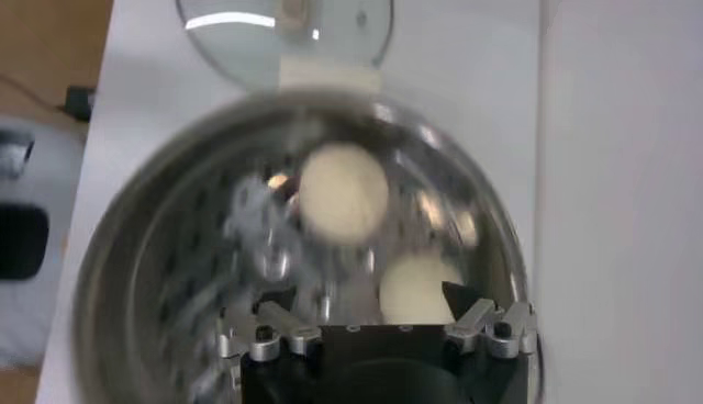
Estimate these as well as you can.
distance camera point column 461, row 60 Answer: 52.1 cm
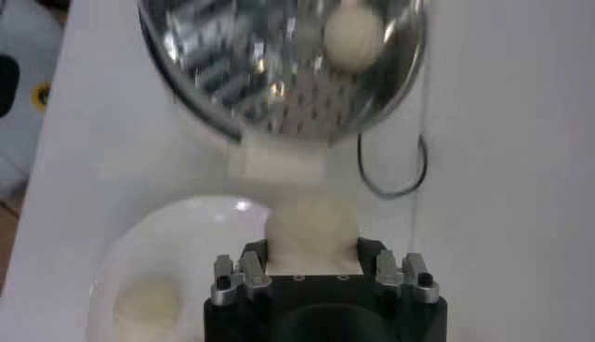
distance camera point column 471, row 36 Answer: 62.6 cm
